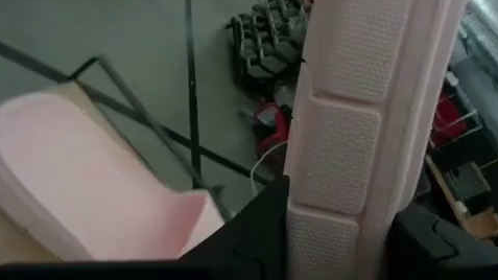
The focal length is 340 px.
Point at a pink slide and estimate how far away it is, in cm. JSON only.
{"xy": [69, 184], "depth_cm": 20.9}
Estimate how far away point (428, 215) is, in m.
0.08
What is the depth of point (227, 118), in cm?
246.9
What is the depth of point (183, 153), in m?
1.89
